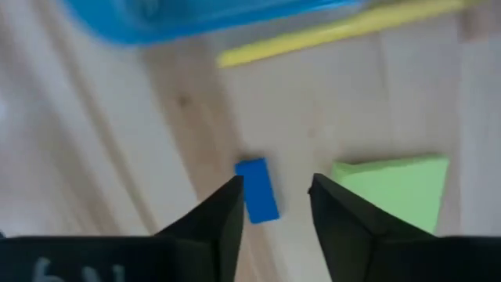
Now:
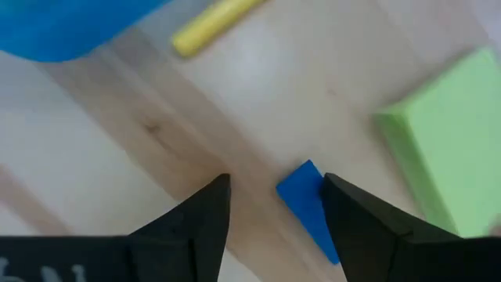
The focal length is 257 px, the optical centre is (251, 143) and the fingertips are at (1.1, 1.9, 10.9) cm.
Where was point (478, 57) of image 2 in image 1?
[435, 163]
